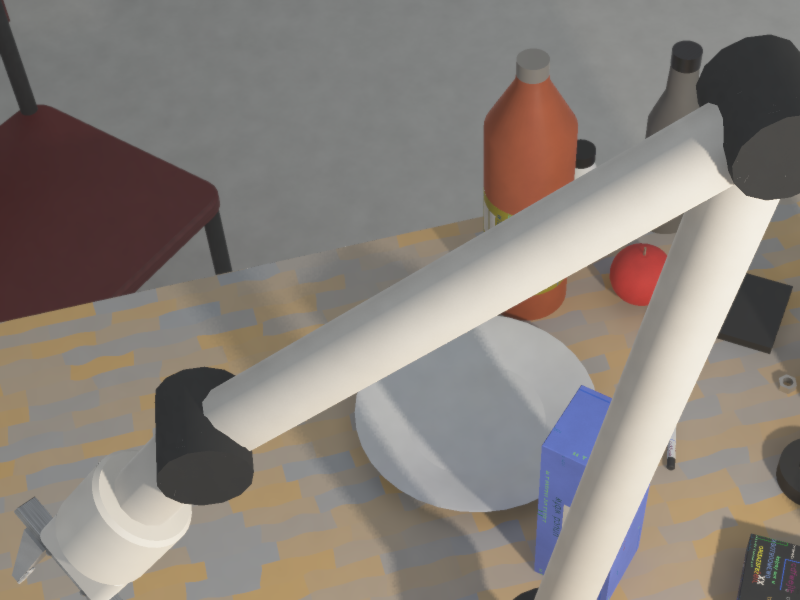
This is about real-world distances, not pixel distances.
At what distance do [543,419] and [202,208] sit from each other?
85.9cm

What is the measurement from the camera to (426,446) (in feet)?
4.151

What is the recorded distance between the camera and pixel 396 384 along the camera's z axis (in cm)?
130.7

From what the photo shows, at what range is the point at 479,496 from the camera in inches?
47.77

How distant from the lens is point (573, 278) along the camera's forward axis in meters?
1.402

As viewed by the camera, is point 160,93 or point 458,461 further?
point 160,93

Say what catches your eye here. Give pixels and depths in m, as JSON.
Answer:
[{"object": "plate", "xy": [471, 416], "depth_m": 1.286}]

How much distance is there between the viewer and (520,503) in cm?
119.8

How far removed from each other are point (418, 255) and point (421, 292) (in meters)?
0.748

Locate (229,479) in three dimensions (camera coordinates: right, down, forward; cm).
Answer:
(-9.8, 10.3, 74.7)

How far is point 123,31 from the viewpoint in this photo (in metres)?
3.014

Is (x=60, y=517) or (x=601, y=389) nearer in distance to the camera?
(x=60, y=517)

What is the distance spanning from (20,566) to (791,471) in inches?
27.66

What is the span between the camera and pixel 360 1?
3.044m

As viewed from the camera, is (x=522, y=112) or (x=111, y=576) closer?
(x=111, y=576)

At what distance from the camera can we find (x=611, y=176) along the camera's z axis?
651 millimetres

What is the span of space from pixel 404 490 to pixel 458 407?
12.0cm

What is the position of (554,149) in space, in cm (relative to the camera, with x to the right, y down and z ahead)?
(14.1, -13.7, 119.1)
